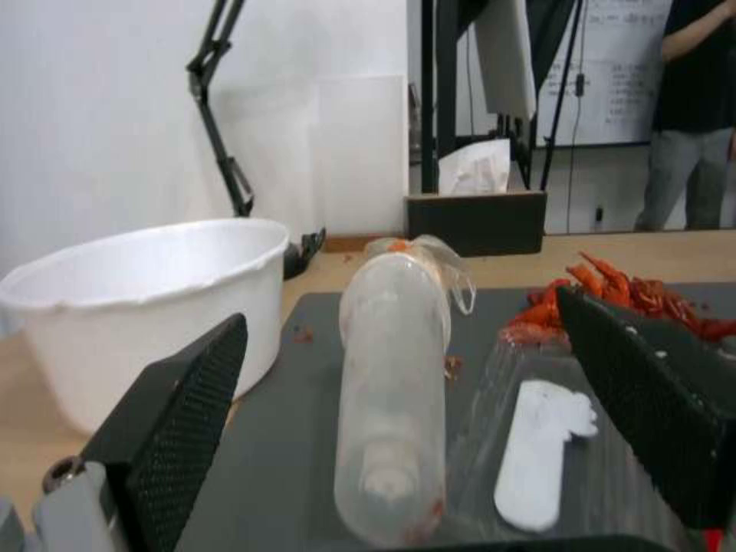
What is the distance between the camera and pixel (x=579, y=492)? Answer in a sentence.
Answer: That's 22 centimetres.
How far back from the lens is pixel (x=481, y=353)? Answer in a sentence.
Answer: It's roughly 36 centimetres from the lens.
What depth would a depth sensor at the camera report for pixel (x=367, y=300)? Tell me briefly.
Answer: Close to 26 centimetres.
how far away is pixel (x=54, y=188) from the camera in this shot
Answer in a sentence.
Answer: It's 77 centimetres away.
Does pixel (x=306, y=106) lie farther from the camera than pixel (x=510, y=429)? Write 1 for yes and 0 for no.
Answer: 1
Estimate the camera's range to pixel (x=362, y=213). Tell me briefly.
Answer: Roughly 71 centimetres from the viewpoint.
